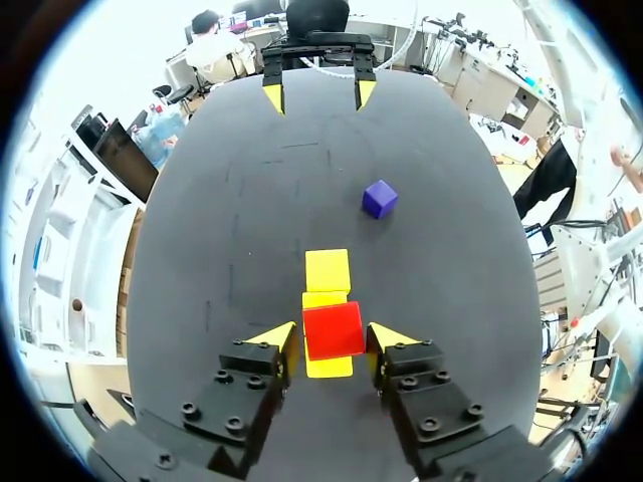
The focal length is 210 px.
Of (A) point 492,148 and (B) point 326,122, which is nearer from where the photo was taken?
(B) point 326,122

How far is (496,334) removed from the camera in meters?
0.203

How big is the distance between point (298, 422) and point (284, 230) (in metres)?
0.236

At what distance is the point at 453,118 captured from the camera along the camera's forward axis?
36.1 centimetres

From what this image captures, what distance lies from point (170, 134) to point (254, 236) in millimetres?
1876

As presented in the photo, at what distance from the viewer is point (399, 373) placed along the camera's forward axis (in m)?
0.067

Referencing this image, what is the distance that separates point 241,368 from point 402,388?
5.9cm

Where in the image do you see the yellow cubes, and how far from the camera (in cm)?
(328, 271), 14.8 cm

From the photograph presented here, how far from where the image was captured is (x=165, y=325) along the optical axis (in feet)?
0.693

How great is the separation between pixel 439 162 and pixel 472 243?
0.150m

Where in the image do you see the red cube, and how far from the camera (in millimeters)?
[333, 330], 109 millimeters

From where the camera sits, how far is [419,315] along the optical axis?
221 millimetres

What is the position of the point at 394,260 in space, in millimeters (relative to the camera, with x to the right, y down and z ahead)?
(76, 18, 246)

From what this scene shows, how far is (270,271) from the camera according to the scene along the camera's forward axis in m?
0.242

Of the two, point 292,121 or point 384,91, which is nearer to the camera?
point 292,121

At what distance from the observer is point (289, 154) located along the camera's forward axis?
1.015ft

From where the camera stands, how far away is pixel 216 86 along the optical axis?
443mm

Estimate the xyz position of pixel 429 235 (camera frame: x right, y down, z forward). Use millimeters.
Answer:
(129, -14, 257)

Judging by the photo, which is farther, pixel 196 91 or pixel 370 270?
pixel 196 91
